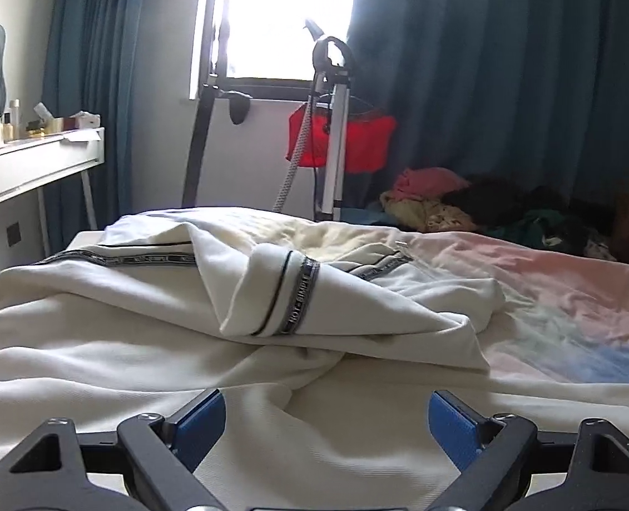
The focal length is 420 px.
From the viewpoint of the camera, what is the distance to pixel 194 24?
1.681 m

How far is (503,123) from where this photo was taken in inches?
63.58

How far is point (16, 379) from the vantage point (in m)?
0.237

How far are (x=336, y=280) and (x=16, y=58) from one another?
2.047 metres

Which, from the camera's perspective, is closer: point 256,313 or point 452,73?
point 256,313

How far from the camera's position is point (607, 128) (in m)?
1.549

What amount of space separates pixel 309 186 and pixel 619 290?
1120 mm

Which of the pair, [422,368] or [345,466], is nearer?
[345,466]

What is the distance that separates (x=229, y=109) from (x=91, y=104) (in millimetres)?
712

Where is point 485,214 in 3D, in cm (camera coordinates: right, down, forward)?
(60.5, -15.2, 137.6)

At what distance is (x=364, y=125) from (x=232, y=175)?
746mm

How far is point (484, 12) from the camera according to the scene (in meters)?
1.446

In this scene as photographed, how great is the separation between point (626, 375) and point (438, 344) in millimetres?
303

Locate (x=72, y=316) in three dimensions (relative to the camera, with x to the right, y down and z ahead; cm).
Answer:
(-23.6, 5.4, 35.0)

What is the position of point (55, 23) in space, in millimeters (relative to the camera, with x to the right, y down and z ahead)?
(-1329, -1224, 1565)

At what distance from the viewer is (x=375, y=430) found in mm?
292

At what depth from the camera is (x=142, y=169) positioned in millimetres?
1887

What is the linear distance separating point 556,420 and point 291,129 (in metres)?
1.351

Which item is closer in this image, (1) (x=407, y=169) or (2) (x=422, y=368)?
(2) (x=422, y=368)

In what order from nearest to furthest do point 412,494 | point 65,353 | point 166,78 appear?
1. point 412,494
2. point 65,353
3. point 166,78

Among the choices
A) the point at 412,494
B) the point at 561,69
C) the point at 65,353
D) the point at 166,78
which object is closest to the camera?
the point at 412,494

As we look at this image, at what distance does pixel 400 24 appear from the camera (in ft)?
4.955

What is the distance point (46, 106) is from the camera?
1683mm
